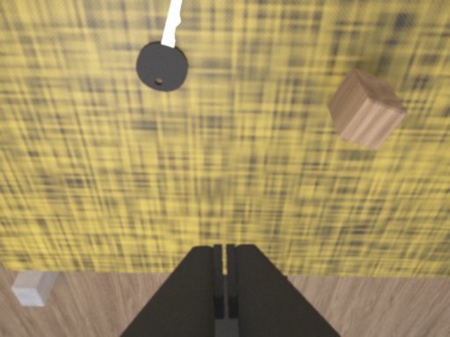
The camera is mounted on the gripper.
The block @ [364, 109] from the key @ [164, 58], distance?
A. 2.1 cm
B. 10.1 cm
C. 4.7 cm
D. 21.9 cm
B
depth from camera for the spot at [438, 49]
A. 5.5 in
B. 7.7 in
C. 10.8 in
B
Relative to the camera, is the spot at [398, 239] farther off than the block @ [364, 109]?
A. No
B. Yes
B
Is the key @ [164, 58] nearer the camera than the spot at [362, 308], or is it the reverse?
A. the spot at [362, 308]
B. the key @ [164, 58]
B
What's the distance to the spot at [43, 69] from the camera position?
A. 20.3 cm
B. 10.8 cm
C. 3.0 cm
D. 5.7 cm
A
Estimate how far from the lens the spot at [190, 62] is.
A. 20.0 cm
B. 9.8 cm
A
